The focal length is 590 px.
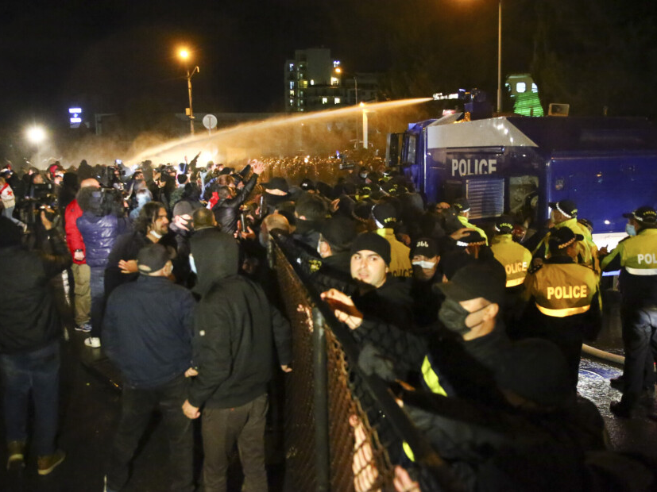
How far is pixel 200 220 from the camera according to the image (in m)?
5.14

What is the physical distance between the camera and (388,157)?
15.9 metres

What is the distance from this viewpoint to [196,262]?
3.84m

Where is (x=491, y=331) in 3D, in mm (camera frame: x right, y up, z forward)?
(742, -389, 2703)

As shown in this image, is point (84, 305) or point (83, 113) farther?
point (83, 113)

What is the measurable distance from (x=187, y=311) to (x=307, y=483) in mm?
1384

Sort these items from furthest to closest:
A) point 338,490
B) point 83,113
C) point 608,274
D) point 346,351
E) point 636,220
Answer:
1. point 83,113
2. point 608,274
3. point 636,220
4. point 338,490
5. point 346,351

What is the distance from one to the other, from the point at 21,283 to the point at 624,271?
213 inches

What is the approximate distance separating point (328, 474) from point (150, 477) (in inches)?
91.9

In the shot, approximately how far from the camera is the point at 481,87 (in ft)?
117

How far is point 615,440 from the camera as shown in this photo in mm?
5249

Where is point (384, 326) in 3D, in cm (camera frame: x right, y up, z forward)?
(31, -44, 324)

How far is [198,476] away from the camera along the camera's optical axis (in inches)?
182

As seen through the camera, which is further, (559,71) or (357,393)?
(559,71)

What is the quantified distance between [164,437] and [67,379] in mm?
1976

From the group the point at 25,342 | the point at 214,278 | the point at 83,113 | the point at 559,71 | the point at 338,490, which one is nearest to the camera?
the point at 338,490

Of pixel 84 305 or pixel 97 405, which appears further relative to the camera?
pixel 84 305

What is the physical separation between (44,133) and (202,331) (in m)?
58.0

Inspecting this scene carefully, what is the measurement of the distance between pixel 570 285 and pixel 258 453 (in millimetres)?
2907

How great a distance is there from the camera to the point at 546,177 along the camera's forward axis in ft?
31.3

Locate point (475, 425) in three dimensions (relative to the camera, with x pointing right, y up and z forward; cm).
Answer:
(50, -61, 203)

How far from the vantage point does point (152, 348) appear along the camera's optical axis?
13.2 ft

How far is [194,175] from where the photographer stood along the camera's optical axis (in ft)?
50.8
